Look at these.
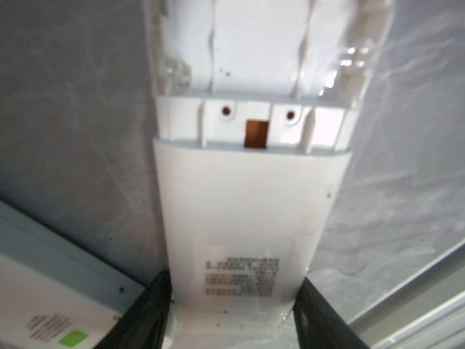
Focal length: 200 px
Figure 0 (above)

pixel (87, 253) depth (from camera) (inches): 3.3
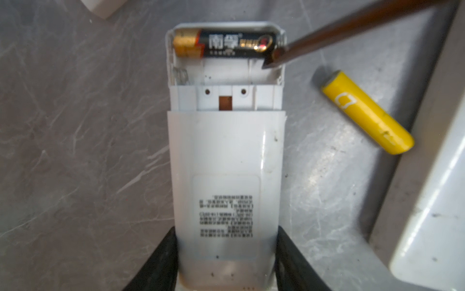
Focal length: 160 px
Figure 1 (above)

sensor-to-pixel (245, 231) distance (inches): 3.0
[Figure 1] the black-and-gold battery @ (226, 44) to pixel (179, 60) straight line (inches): 0.9
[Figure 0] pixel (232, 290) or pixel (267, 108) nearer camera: pixel (267, 108)
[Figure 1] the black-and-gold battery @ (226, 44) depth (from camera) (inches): 2.6
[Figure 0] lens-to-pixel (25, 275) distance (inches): 2.7
